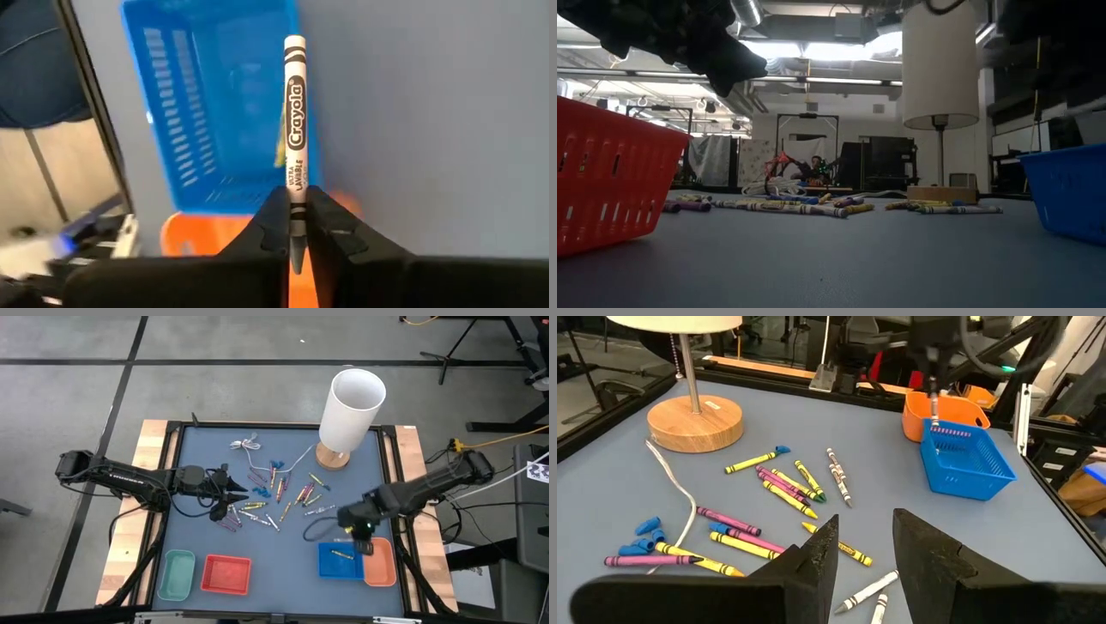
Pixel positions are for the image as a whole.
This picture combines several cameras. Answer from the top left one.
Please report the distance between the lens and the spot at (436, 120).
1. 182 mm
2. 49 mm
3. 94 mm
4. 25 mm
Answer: 1.
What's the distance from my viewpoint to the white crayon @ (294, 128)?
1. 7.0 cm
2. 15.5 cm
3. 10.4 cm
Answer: 3.
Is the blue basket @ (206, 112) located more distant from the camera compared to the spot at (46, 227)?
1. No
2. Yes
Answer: 1.
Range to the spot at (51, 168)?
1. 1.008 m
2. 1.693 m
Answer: 2.
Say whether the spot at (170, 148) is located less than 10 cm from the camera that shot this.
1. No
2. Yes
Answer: 1.
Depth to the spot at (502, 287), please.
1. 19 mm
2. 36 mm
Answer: 2.
